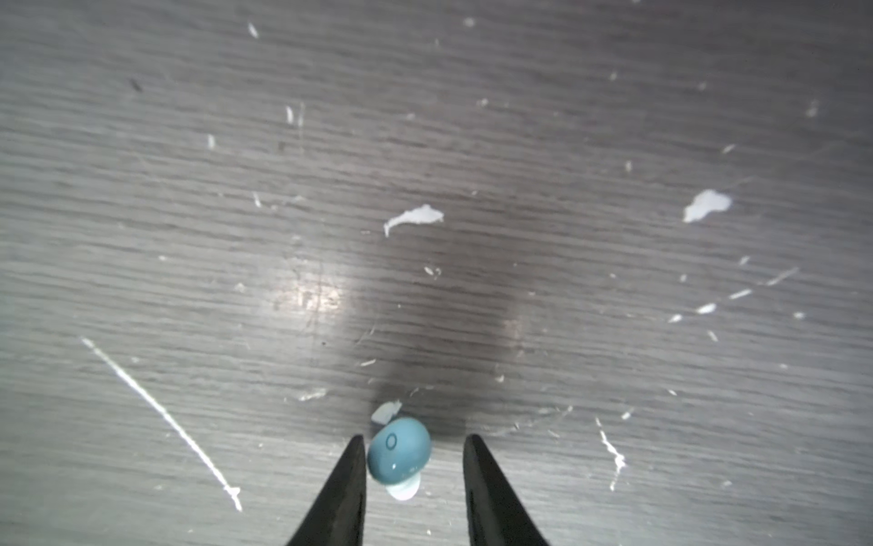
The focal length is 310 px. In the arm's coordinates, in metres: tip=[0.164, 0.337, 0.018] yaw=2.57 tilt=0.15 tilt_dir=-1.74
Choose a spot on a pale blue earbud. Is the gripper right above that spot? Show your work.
Pale blue earbud: at (398, 451)
Going straight down, the gripper lands at: (422, 449)
Offset right in the picture ~ -0.008 m
Offset up in the picture ~ 0.005 m
Picture right, in the arm's axes = (cos(yaw), sin(yaw)) = (cos(2.57), sin(2.57)) = (-0.841, 0.541)
Picture up, in the arm's axes = (-sin(yaw), cos(yaw)) = (-0.541, -0.841)
Move = offset right * picture right + offset up * picture up = -0.008 * (-0.841, 0.541) + 0.005 * (-0.541, -0.841) = (0.004, -0.009) m
Target = tip + move = (0.164, 0.337) + (0.004, -0.009) = (0.168, 0.328) m
Length of the move = sqrt(0.004**2 + (-0.009)**2) = 0.010 m
Lined up (within 0.02 m)? 0.010 < 0.02, so yes
